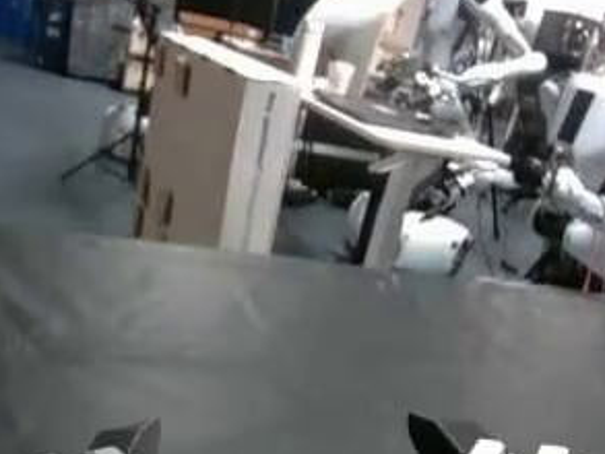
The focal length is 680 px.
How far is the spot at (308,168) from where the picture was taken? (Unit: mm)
4233
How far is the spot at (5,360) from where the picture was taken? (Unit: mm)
379
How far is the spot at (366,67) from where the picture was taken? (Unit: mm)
2461
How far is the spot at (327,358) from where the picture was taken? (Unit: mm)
479
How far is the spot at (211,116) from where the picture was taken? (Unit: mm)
1346
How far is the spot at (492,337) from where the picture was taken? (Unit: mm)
589
